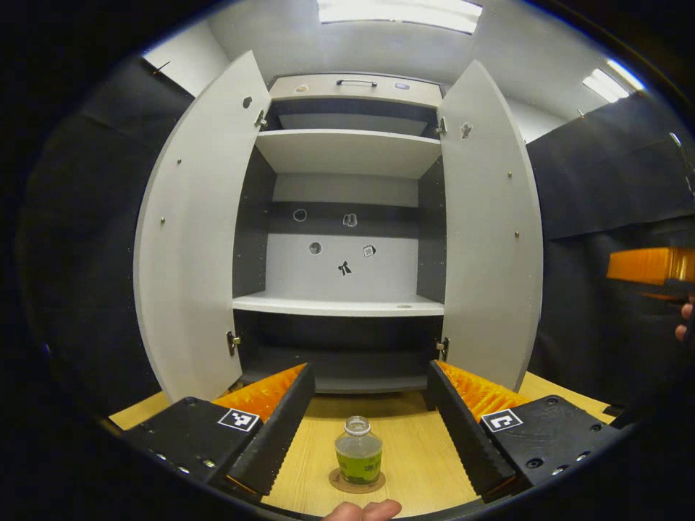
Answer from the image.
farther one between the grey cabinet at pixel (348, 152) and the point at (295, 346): the point at (295, 346)
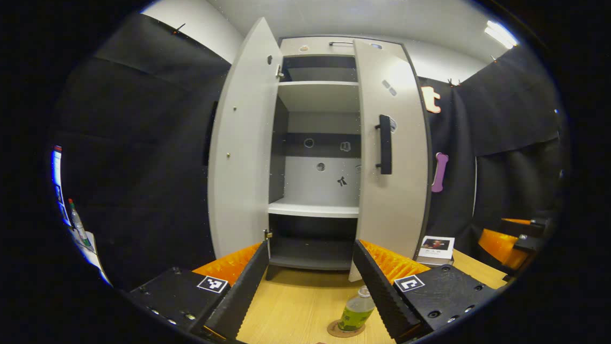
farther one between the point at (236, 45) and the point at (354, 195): the point at (236, 45)
